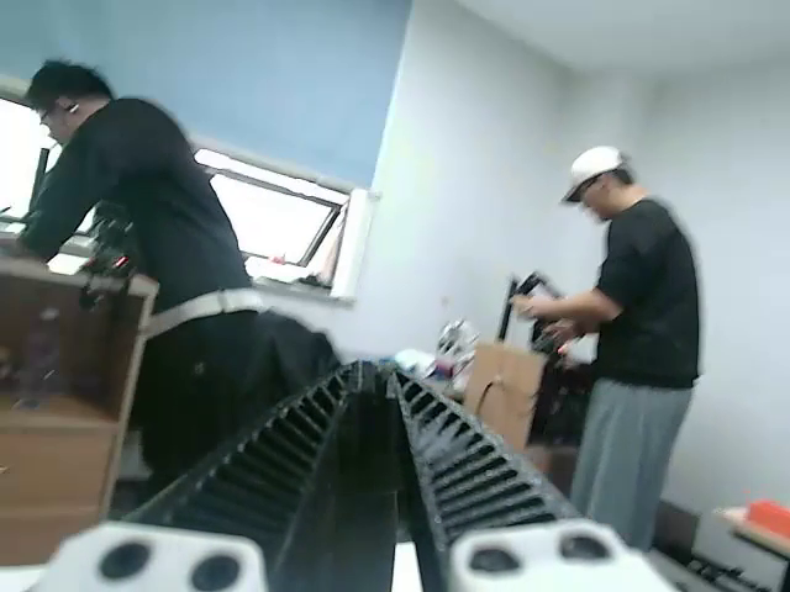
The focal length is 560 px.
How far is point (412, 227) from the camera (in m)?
2.964
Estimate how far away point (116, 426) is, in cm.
129.9
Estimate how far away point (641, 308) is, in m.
1.899
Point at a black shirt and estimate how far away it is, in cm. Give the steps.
Location: (648, 348)
Opposite edges: (646, 385), (652, 200)
Apparent span = √((652 − 646)² + (385 − 200)²) = 185 px
True span ≈ 62.6 cm
Distance from the camera = focal length × true span / apparent span = 560 × 62.6 / 185 = 189.5 cm
